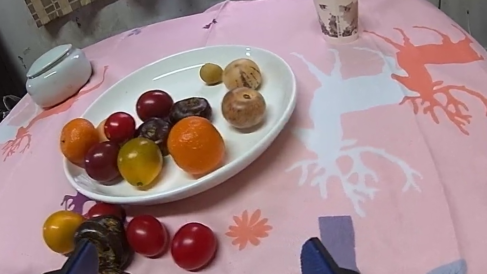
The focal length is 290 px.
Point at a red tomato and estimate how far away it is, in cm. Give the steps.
Location: (193, 245)
Edges: (176, 263), (210, 229)
Apparent size = √((210 - 176)² + (263 - 229)²) = 48 px
Actual size ≈ 3.3 cm
Depth = focal length · actual size / apparent size = 290 · 3.3 / 48 = 19.9 cm
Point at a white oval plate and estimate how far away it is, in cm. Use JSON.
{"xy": [175, 73], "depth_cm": 37.4}
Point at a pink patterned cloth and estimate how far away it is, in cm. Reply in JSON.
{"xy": [412, 156], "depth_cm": 18.4}
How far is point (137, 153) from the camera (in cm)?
23.8
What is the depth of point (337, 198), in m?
0.193
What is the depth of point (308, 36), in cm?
36.4
